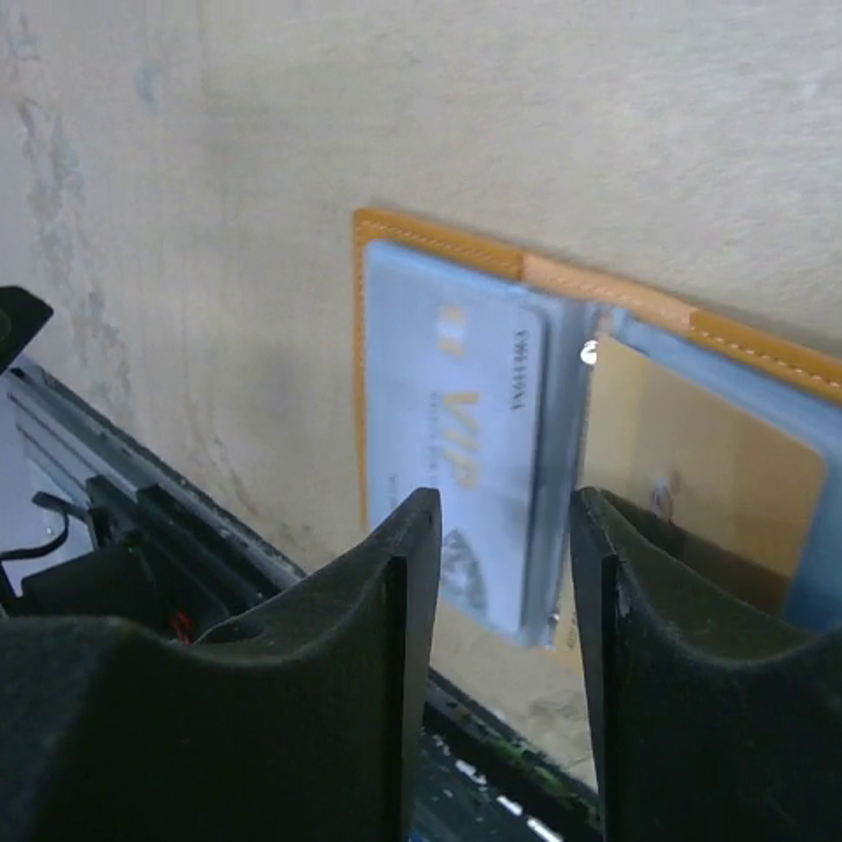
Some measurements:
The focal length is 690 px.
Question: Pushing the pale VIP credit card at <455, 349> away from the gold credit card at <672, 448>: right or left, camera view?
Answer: left

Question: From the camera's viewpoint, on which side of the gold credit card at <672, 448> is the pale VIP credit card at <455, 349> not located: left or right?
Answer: right

